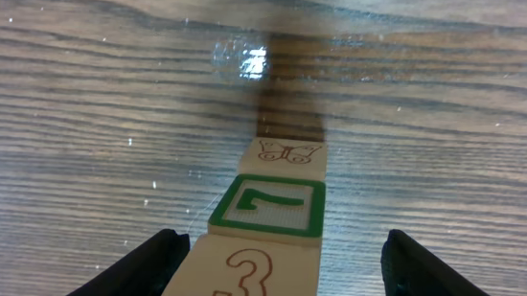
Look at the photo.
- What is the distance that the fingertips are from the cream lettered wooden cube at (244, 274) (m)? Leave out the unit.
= 0.026
